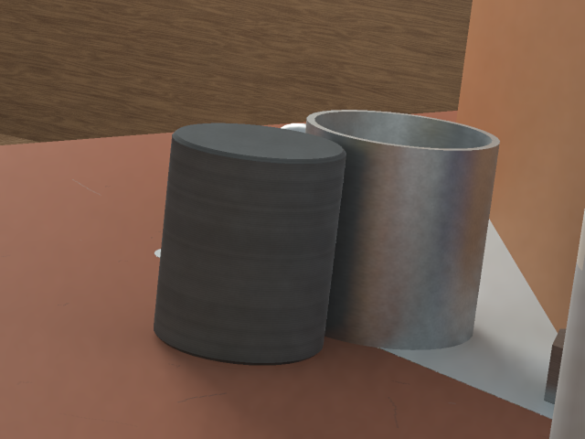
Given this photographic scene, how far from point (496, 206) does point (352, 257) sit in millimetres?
236

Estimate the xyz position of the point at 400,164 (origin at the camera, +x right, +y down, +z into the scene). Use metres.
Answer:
(0.039, -0.020, 0.625)

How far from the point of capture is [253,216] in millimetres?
591

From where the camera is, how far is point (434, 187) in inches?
24.76

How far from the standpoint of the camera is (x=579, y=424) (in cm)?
48.1

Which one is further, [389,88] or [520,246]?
[389,88]

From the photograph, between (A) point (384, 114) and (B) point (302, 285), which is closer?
(B) point (302, 285)

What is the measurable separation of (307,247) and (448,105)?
3.524m

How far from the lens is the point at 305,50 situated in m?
4.223

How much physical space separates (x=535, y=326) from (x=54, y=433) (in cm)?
24.1

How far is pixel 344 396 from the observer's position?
583 millimetres

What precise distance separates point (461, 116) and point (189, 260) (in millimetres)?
438

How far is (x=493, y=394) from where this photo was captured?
1.977 ft

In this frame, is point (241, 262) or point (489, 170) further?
point (489, 170)

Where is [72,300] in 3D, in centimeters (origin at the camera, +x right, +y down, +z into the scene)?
(-8.3, 3.1, 65.7)

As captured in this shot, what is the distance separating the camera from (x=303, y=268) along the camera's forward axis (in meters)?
0.602

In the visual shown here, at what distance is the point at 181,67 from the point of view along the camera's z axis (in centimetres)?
437.1

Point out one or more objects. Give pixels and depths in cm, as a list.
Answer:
- mug (407, 227): 63.1 cm
